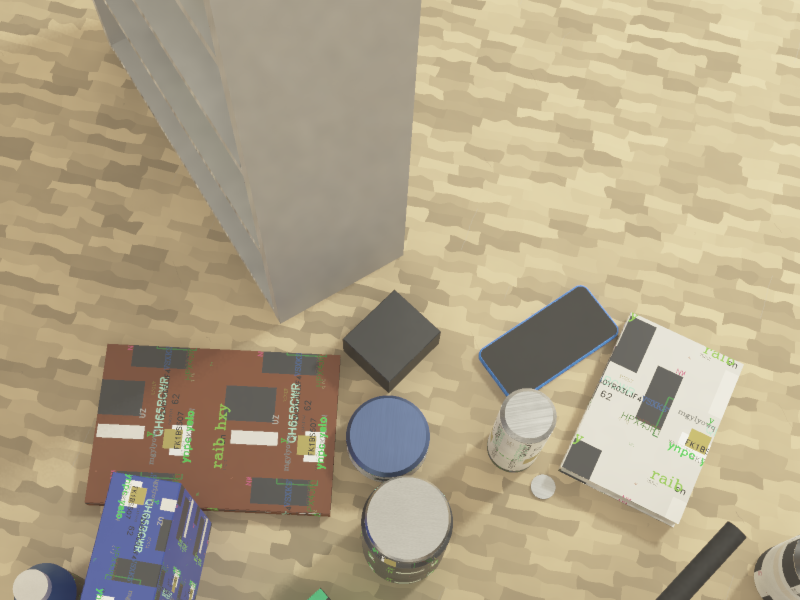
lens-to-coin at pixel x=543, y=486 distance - 45.3 inches
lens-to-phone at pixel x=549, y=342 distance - 47.3 inches
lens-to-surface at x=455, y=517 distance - 44.9 inches
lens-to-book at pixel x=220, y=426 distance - 45.4 inches
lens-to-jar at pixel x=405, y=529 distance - 39.1 inches
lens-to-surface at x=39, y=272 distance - 48.2 inches
